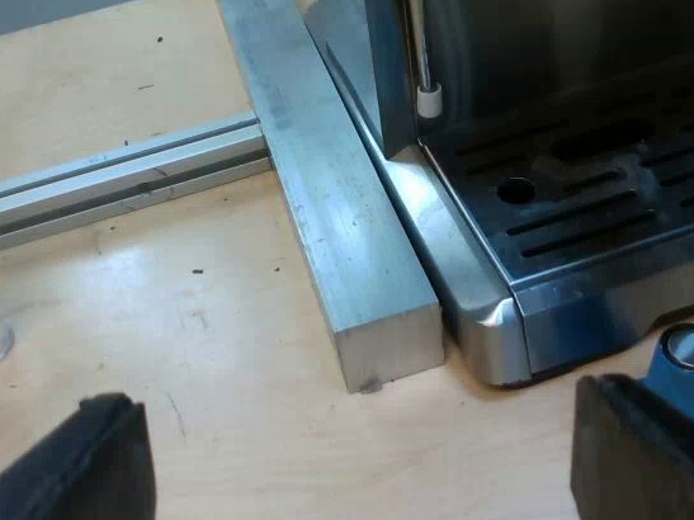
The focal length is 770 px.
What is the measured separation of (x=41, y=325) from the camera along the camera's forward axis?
0.446 m

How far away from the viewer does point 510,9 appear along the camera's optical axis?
0.382 metres

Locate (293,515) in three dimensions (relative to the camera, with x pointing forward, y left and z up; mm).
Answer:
(346, 24, -115)

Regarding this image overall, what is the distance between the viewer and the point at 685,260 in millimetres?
345

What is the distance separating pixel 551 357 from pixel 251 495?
15.2 cm

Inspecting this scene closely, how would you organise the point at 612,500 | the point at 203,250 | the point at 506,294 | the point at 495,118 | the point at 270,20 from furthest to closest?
the point at 270,20, the point at 203,250, the point at 495,118, the point at 506,294, the point at 612,500

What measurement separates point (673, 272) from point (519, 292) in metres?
0.069

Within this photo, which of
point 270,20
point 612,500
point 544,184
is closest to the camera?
point 612,500

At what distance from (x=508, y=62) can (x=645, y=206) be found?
10.3cm

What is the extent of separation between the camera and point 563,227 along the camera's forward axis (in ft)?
1.186

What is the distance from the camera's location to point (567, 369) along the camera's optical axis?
375 mm

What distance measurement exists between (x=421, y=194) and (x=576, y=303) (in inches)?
3.90

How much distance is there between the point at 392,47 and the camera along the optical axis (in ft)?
1.241

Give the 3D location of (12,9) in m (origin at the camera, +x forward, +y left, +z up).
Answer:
(0.943, 0.406, 0.304)

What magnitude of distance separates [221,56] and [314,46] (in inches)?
5.11

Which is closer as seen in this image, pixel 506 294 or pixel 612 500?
pixel 612 500

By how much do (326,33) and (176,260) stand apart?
0.183 m

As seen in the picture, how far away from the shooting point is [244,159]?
19.65 inches

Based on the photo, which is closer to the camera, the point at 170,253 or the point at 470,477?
the point at 470,477

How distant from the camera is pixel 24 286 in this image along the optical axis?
0.470 metres

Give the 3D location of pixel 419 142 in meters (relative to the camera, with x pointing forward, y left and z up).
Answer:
(0.418, -0.039, 0.064)

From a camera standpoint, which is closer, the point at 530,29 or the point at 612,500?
the point at 612,500

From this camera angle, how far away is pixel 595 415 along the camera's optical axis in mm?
110
